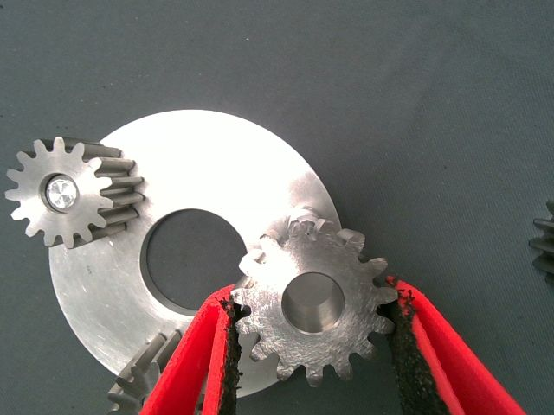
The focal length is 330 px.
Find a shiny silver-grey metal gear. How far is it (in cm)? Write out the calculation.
Pixel: (75, 194)
Edge pixels: (69, 247), (78, 141)
Size in pixels = √((78 − 69)² + (247 − 141)²) = 106 px
True size ≈ 4.1 cm
Distance from the camera = focal length × true size ÷ size in pixels = 330 × 4.1 ÷ 106 = 12.8 cm
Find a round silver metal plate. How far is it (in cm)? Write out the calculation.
Pixel: (216, 163)
Edge pixels: (55, 292), (284, 142)
Size in pixels = √((284 − 55)² + (292 − 142)²) = 274 px
True size ≈ 13.3 cm
Distance from the camera = focal length × true size ÷ size in pixels = 330 × 13.3 ÷ 274 = 16.0 cm
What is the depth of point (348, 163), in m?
0.154
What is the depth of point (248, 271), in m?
0.080
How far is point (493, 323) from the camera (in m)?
0.159
